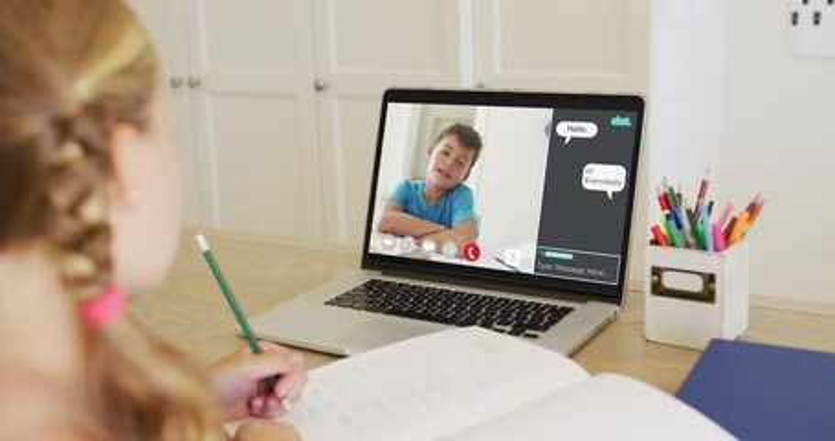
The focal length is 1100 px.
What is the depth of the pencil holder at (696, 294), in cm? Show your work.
Endpoints: (695, 249), (695, 349)
True size ≈ 10.6 cm
Size in pixels = 349 − 249 = 100 px
Depth = focal length × true size ÷ size in pixels = 1100 × 10.6 ÷ 100 = 116.6 cm
